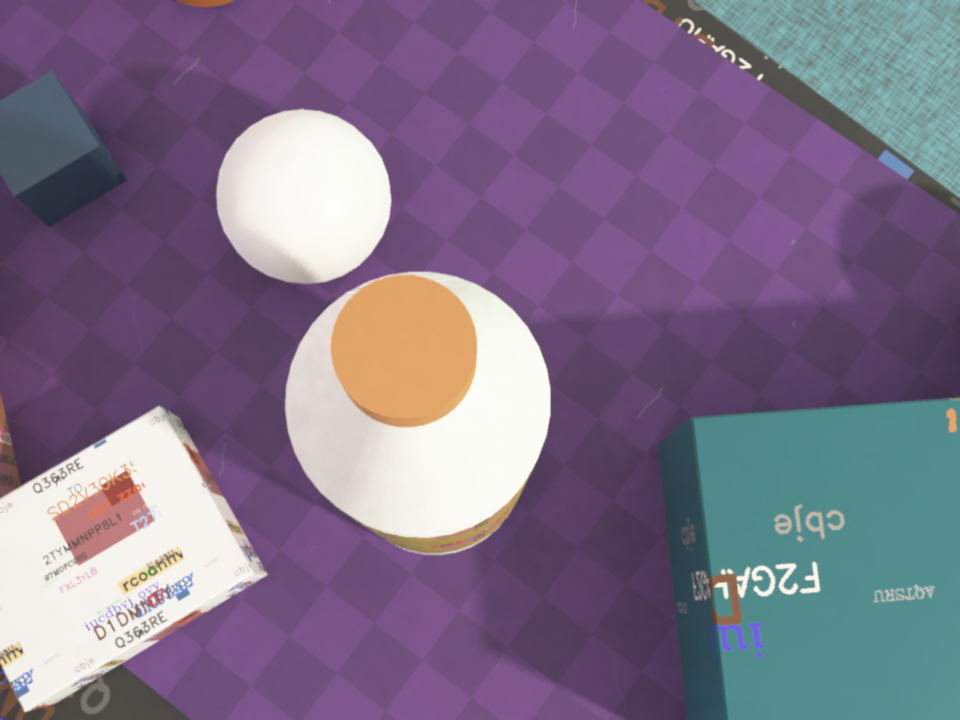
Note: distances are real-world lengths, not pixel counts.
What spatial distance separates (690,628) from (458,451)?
0.176 m

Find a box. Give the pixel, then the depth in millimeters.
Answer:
(112,557), 407 millimeters

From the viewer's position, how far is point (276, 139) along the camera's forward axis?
1.329 ft

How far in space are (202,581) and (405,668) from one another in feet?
0.271

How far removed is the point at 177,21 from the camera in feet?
1.579

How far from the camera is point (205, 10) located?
1.582ft

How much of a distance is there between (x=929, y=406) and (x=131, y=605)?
28.1 cm

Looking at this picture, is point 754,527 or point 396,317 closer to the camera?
point 396,317

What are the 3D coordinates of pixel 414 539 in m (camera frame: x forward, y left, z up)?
(0.323, 0.018, -0.050)

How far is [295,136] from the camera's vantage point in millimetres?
405

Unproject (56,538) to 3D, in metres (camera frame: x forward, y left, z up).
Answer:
(0.408, 0.150, -0.063)

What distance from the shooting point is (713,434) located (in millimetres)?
377

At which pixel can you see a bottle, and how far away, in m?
(417, 382), 0.233 m

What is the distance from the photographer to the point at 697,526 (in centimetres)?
38.1

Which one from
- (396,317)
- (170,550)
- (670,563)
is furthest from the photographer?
(670,563)

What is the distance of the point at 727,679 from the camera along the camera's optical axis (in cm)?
36.2

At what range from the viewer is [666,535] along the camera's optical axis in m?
0.440

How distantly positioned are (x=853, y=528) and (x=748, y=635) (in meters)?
0.049

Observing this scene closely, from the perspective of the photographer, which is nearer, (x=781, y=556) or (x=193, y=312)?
(x=781, y=556)
